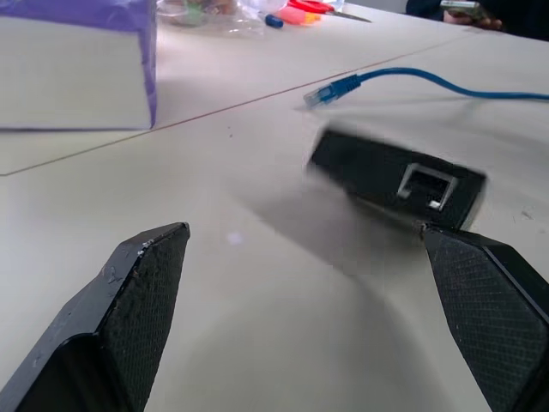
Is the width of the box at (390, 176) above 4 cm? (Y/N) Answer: N
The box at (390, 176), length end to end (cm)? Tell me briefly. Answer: Along its longest axis, the box at (390, 176) measures 5.3 cm.
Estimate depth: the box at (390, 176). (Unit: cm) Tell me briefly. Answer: The camera sees the box at (390, 176) at a depth of 10.9 cm.
